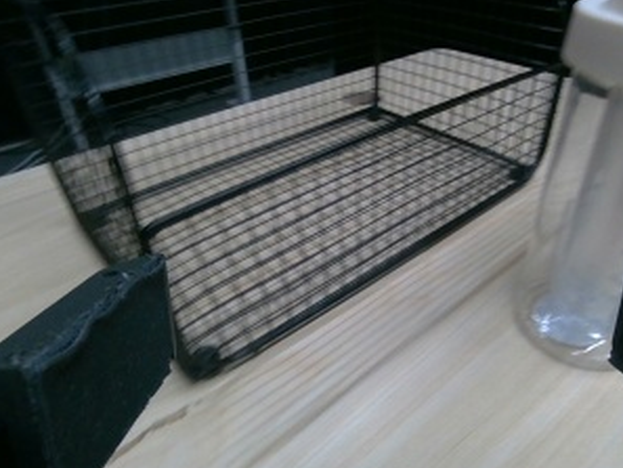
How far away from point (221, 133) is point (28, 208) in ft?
0.64

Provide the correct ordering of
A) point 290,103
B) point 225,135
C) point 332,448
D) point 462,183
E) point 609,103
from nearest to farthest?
point 609,103, point 332,448, point 462,183, point 225,135, point 290,103

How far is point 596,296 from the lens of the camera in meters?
0.20

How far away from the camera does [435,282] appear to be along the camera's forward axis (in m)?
0.29

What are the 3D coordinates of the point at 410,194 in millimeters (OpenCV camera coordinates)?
(82, -33, 372)

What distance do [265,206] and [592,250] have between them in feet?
0.80

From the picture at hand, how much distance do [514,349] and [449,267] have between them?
74mm

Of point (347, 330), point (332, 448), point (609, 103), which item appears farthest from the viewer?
point (347, 330)

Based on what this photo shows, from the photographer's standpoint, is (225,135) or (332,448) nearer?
(332,448)

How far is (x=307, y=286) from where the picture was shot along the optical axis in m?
0.29

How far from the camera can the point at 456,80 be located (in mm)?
594

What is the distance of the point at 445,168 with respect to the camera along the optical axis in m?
0.40

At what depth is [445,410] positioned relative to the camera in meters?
0.22

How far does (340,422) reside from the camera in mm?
218

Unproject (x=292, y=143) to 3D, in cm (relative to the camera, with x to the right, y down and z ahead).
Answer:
(-1.8, -9.1, 46.4)

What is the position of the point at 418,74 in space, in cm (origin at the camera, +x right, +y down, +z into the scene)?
(14.7, -21.8, 61.4)

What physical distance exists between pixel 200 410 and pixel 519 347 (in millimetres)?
173

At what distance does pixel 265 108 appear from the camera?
0.56 meters

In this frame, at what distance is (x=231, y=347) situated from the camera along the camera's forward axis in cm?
25.9

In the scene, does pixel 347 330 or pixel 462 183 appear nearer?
pixel 347 330

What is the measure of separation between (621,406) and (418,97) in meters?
0.43

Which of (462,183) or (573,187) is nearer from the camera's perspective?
(573,187)

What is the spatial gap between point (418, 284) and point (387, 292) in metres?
0.02
